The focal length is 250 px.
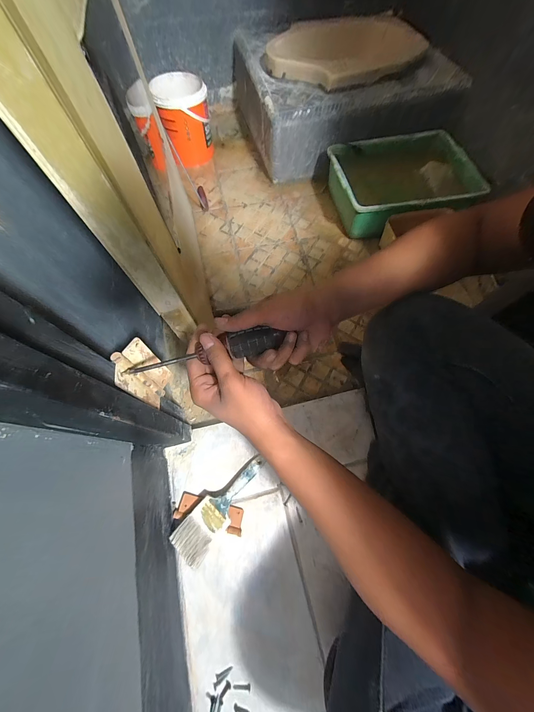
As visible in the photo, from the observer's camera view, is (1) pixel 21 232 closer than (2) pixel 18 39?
No

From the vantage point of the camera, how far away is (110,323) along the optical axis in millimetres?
370

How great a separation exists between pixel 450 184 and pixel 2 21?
932 millimetres

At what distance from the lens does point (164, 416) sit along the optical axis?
15.19 inches

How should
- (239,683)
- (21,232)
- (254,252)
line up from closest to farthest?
(21,232)
(239,683)
(254,252)

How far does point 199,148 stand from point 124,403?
1.004m

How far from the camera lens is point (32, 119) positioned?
151mm

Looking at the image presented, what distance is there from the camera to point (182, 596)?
0.405 meters

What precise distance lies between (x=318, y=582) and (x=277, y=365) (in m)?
0.374

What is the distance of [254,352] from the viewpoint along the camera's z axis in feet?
0.965

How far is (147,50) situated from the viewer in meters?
0.912

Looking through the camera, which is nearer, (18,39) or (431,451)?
(18,39)

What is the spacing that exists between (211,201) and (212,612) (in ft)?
3.431

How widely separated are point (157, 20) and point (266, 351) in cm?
129.2

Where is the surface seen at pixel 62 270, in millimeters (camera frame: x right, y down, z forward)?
(-239, -99, 286)

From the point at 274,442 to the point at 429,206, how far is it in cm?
75.2

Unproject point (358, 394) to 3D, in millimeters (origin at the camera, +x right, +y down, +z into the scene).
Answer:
(195, 82, 527)

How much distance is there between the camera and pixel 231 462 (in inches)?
19.15

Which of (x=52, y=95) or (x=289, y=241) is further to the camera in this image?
(x=289, y=241)

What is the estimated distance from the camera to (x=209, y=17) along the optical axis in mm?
775

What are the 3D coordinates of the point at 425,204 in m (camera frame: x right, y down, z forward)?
(0.419, -0.399, 0.650)

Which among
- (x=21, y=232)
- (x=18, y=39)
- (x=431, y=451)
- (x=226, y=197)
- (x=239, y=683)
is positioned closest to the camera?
(x=18, y=39)

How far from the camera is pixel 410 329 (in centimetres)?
31.5
